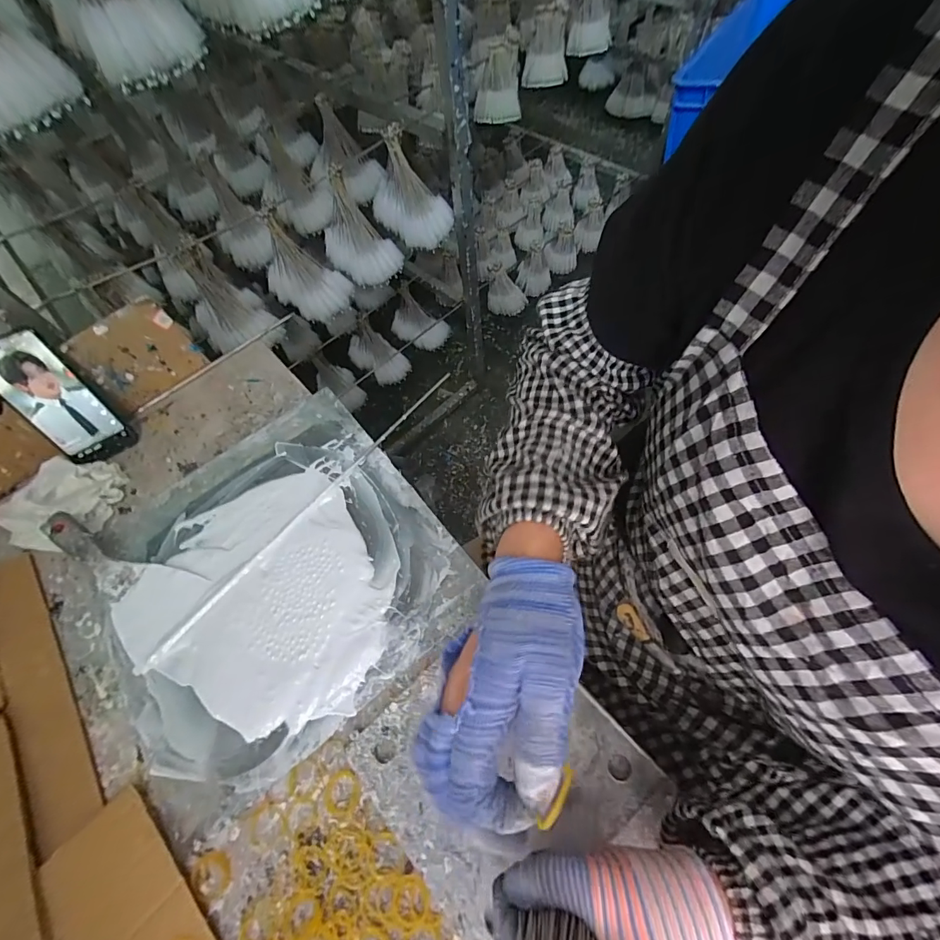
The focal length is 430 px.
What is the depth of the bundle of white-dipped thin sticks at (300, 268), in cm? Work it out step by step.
Opposite edges: (266, 222), (352, 296)
Real size: about 22.3 cm
Size in pixels = sqrt((352 - 266)^2 + (296 - 222)^2) = 113 px
Depth = focal length * real size / size in pixels = 430 * 22.3 / 113 = 84.9 cm
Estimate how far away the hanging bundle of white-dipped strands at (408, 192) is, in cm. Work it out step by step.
Opposite edges: (382, 133), (448, 235)
Real size: about 25.4 cm
Size in pixels = sqrt((448 - 382)^2 + (235 - 133)^2) = 121 px
Depth = focal length * real size / size in pixels = 430 * 25.4 / 121 = 90.3 cm
